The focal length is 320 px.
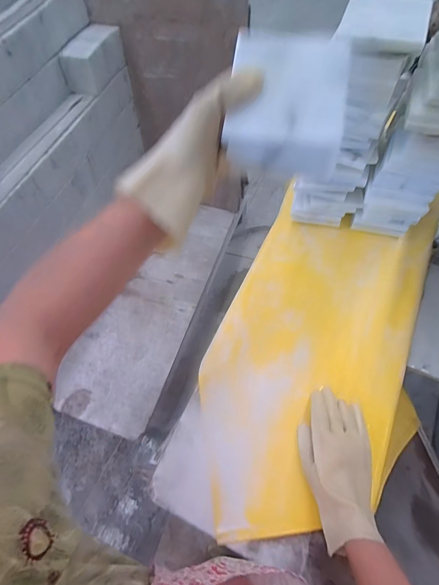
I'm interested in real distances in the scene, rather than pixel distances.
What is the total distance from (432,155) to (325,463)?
48.0cm

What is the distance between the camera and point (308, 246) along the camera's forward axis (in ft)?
2.127

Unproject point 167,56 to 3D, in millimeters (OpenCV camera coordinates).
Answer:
(-173, -782, 1052)

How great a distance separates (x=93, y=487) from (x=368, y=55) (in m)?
1.462

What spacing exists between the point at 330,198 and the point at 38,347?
55.8 cm

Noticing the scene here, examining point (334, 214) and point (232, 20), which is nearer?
point (334, 214)

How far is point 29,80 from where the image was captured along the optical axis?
0.904 m

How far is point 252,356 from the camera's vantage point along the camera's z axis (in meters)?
0.564

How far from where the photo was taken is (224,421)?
51.9 centimetres

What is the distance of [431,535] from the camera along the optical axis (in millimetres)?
685

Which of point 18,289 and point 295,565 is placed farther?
point 295,565

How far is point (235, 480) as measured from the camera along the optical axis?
48.2 cm

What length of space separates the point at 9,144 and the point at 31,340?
902 mm

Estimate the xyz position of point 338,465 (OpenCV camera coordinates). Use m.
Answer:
(0.164, 0.239, 0.439)

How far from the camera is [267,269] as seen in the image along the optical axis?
0.630 metres

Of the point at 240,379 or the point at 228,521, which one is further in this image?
the point at 240,379

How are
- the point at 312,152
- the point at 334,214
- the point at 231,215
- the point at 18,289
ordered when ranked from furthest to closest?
the point at 231,215, the point at 334,214, the point at 312,152, the point at 18,289

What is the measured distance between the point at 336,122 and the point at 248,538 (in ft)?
1.727

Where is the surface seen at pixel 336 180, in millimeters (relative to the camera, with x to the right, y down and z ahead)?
(217, -207, 586)

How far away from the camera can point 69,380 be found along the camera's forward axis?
111.3 centimetres

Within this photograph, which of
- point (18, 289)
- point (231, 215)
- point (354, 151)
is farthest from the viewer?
point (231, 215)

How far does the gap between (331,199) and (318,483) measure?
0.486 meters

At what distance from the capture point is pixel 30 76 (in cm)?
90.4
